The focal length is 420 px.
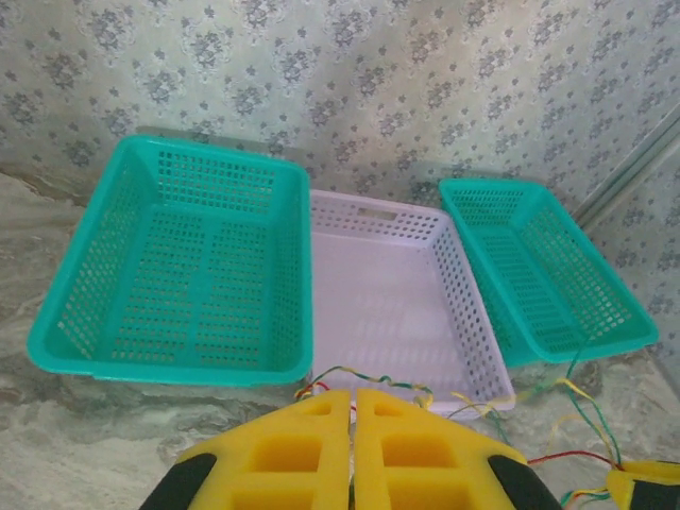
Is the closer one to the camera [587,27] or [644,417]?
[587,27]

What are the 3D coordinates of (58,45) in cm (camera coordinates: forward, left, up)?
(50.5, 35.1, 25.8)

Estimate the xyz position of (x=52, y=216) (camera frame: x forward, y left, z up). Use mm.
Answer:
(577, 409, 55)

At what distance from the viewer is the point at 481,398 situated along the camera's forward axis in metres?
0.557

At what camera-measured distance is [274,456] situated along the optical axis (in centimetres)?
7.3

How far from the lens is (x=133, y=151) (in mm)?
568

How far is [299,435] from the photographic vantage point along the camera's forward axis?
0.071 metres

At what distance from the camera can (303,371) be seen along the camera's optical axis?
427mm

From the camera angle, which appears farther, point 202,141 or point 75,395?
point 202,141

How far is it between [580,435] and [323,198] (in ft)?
1.688

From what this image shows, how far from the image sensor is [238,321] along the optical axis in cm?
55.3

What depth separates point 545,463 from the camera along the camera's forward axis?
55.4cm

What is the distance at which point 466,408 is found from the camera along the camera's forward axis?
1.781 feet

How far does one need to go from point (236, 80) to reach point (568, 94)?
543 mm

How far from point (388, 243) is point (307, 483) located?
0.679 meters

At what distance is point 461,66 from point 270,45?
0.285 meters

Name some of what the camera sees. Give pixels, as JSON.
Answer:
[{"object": "cables", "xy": [409, 386]}]
